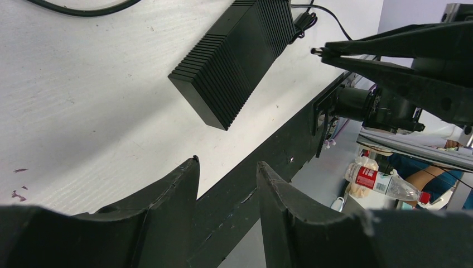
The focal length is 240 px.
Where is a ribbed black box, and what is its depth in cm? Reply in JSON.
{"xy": [216, 77], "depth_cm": 19.4}
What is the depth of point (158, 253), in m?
0.08
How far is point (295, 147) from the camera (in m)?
0.42
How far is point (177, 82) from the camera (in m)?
0.19
